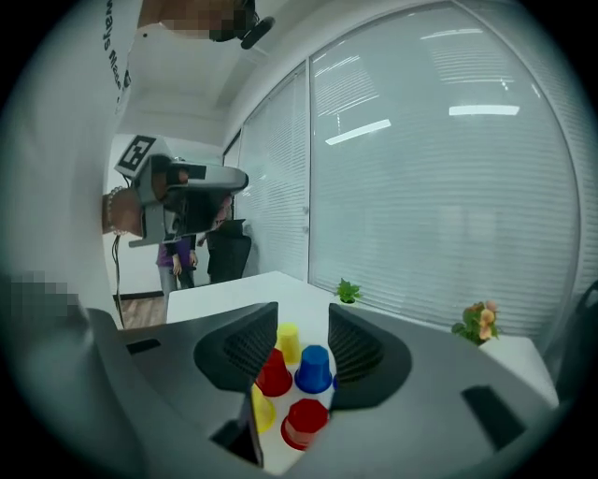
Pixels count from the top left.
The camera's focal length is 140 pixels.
distance from camera to pixel x=256, y=116? A rough figure will do. Spell it out. Answer: one hundred fourteen centimetres
i need the depth for pixel x=231, y=253
A rough figure will do. Spell it out. Answer: one hundred twelve centimetres
between pixel x=277, y=297 and pixel x=393, y=160 which is further from camera Answer: pixel x=277, y=297
Pixel x=402, y=152 closer than 30 centimetres to the lens? Answer: no
How far off is pixel x=403, y=162 from whoever took this picture? A rough figure will do. Spell it out. Answer: thirty-nine centimetres
